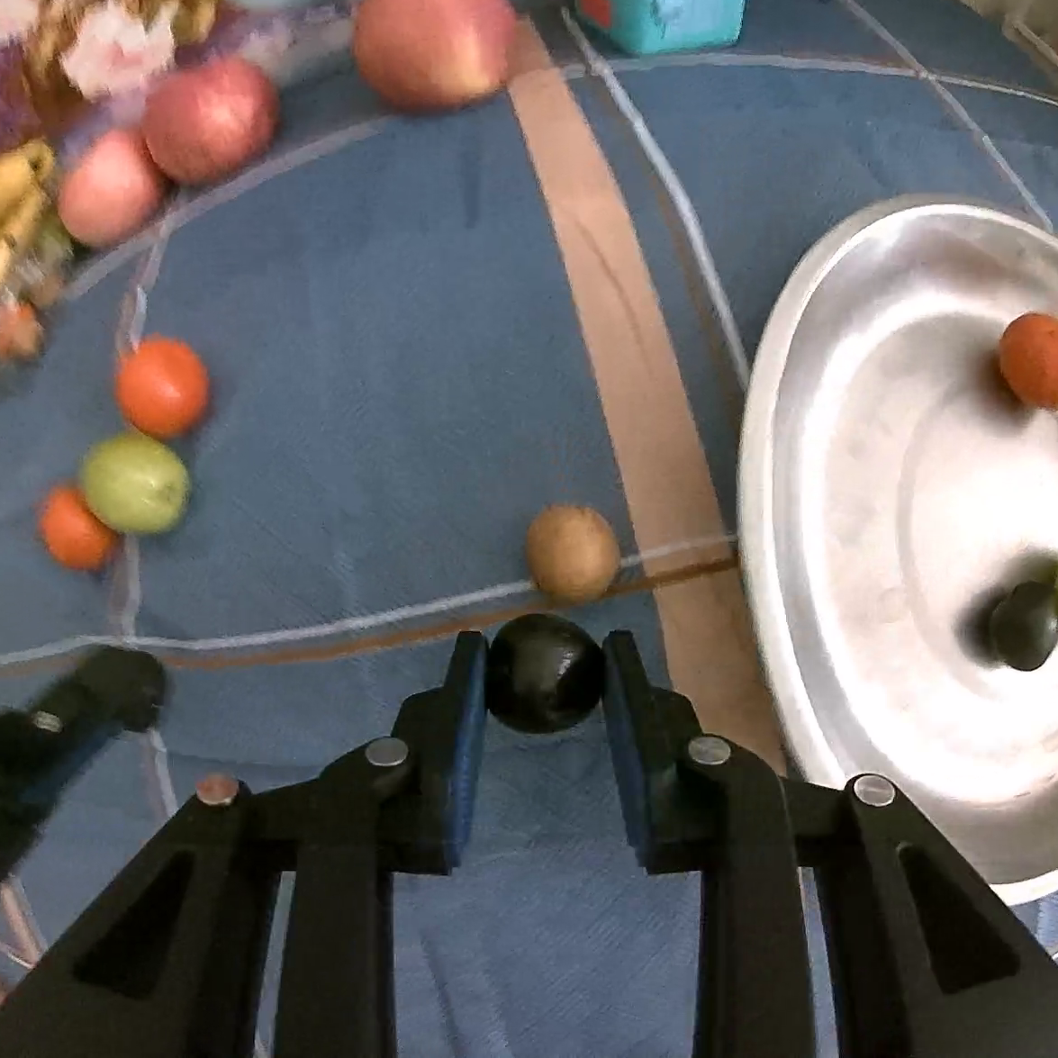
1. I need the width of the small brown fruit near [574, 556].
about 24 millimeters
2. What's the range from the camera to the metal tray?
about 146 millimeters
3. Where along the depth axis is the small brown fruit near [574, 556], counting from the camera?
about 136 millimeters
